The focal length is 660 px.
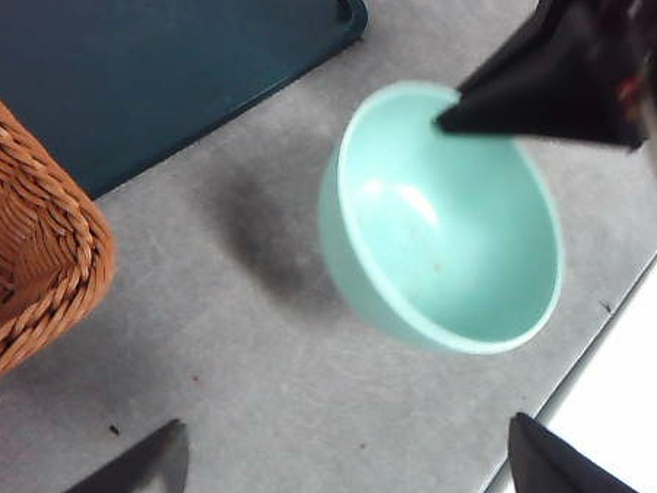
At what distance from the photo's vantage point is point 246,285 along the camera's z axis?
35.4 centimetres

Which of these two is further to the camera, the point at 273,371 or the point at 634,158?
the point at 634,158

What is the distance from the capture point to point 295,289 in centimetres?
36.4

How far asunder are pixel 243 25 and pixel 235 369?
0.218 m

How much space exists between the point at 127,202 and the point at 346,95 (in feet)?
0.534

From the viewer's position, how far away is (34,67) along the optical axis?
358 mm

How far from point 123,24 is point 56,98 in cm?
6.6

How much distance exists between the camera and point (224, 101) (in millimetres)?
392

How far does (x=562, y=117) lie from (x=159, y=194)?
20.6 centimetres

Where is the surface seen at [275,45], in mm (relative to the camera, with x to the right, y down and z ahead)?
(-33, -126, 424)

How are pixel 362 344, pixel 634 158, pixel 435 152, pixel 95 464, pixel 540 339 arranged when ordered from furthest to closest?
pixel 634 158
pixel 540 339
pixel 362 344
pixel 435 152
pixel 95 464

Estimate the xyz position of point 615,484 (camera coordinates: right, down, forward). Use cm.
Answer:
(4.0, 3.3, 9.0)

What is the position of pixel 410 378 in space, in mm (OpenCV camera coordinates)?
(46, 74, 367)

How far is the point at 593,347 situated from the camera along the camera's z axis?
425 millimetres

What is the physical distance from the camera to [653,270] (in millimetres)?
473

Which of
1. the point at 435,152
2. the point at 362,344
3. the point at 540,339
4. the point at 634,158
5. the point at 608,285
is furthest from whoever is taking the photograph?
the point at 634,158

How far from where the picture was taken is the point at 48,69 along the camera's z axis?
0.361m

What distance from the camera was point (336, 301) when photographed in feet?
1.213

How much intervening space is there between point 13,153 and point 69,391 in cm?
10.7

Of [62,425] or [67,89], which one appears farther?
[67,89]

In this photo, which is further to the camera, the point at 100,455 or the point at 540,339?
the point at 540,339

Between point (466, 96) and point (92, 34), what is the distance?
0.693ft

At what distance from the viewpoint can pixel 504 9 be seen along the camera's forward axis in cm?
53.4
